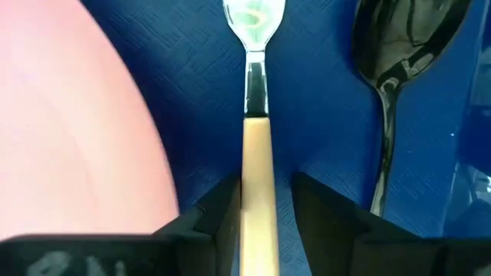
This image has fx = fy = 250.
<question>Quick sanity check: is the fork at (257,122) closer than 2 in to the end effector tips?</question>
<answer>Yep</answer>
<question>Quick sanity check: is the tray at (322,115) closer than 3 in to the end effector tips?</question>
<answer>Yep</answer>
